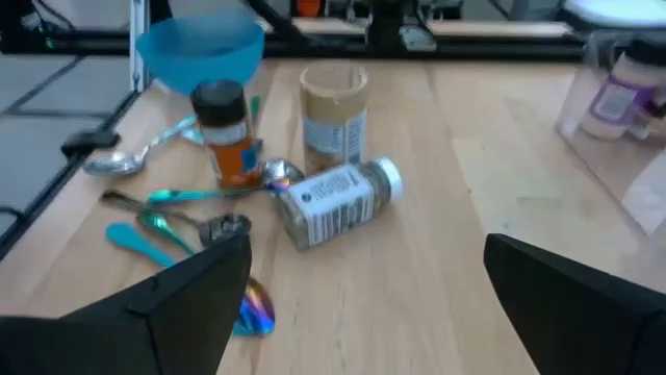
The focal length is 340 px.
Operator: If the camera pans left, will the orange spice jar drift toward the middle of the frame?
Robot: Yes
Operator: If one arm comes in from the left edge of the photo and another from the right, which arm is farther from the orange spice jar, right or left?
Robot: Right
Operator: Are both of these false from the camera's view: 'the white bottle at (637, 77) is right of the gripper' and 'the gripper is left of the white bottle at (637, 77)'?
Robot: No
